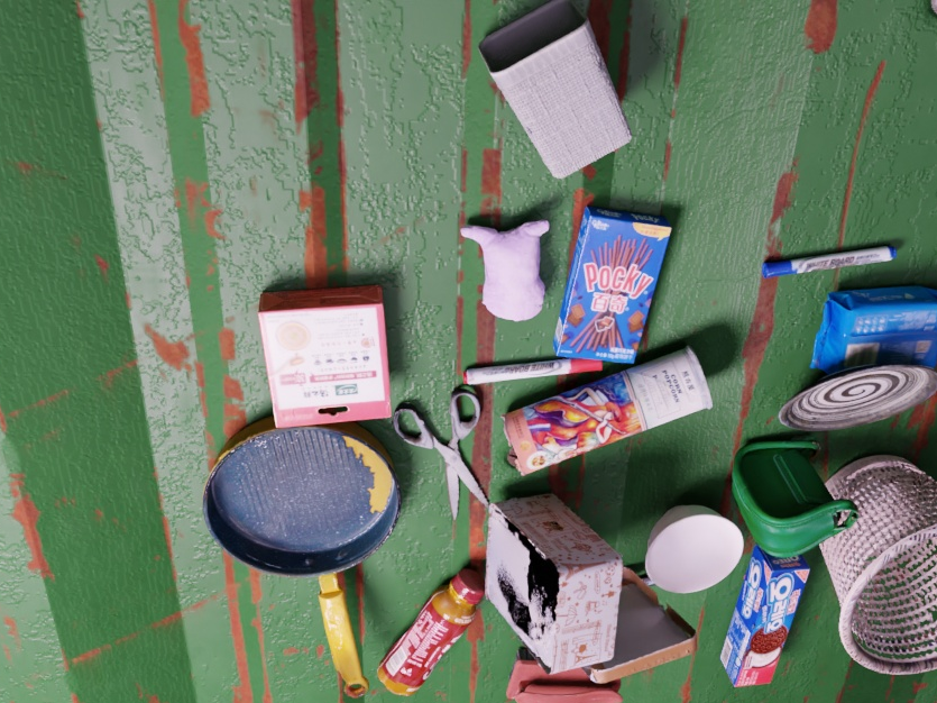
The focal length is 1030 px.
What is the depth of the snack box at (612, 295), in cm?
103.3
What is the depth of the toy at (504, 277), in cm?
99.3
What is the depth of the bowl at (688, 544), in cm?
121.8
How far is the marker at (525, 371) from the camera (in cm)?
107.1
